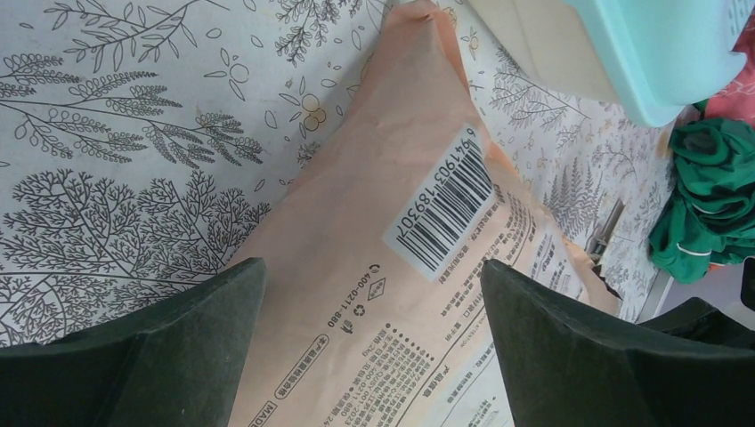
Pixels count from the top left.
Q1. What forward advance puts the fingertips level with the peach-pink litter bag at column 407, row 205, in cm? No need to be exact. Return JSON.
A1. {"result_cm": 3}

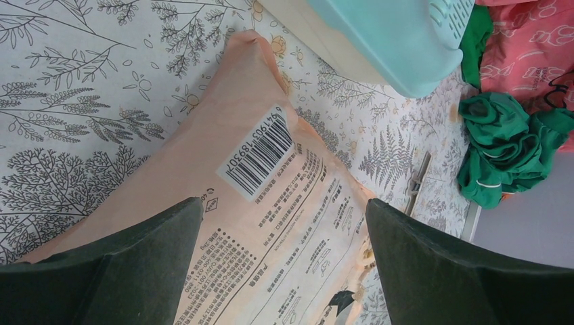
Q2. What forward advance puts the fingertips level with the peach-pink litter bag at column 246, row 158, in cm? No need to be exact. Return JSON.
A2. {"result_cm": 5}

